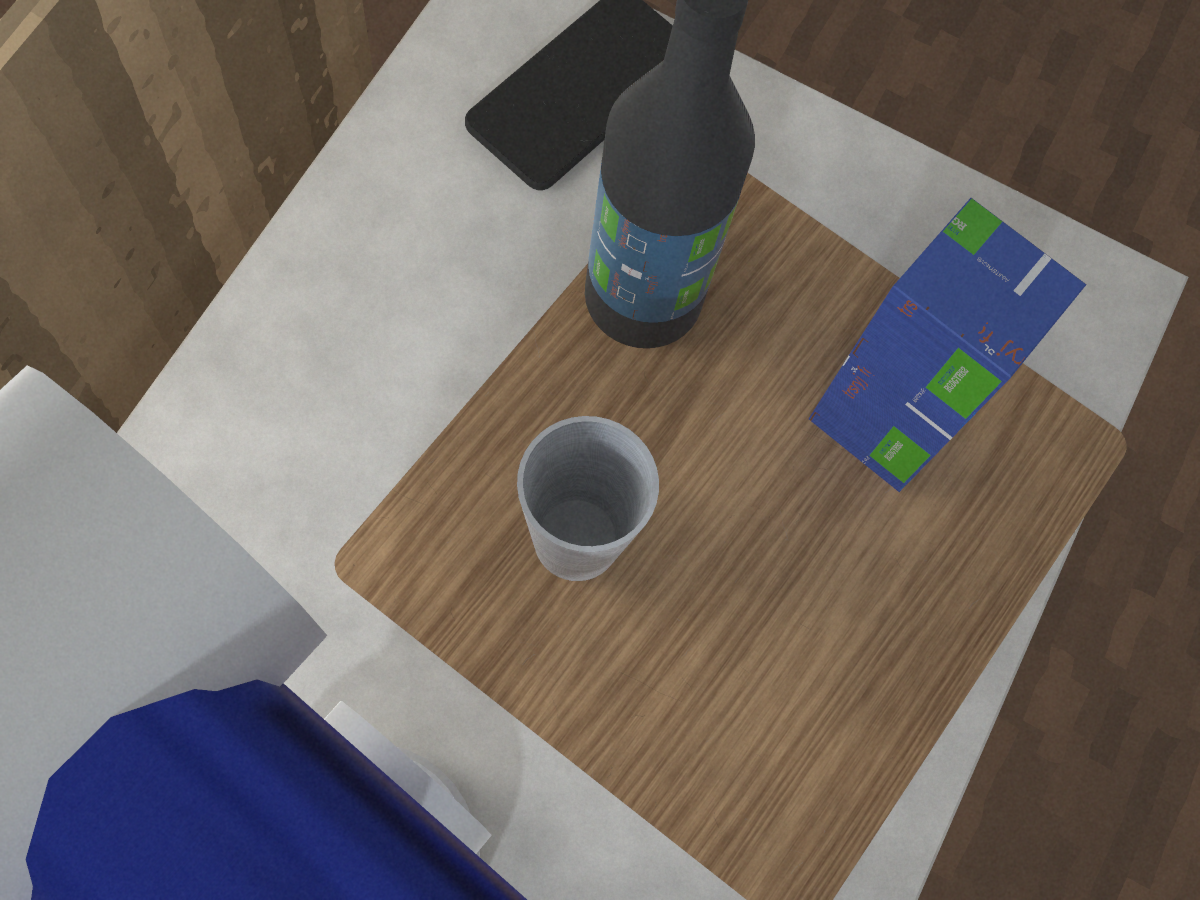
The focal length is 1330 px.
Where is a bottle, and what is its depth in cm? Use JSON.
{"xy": [670, 182], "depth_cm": 65.3}
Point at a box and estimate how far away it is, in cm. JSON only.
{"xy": [943, 343], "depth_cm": 65.6}
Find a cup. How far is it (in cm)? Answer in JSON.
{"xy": [586, 494], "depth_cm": 78.8}
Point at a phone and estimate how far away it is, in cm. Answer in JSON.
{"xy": [569, 91], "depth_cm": 88.4}
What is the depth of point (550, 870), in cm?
73.4
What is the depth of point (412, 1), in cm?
167.7
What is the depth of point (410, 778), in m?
0.568
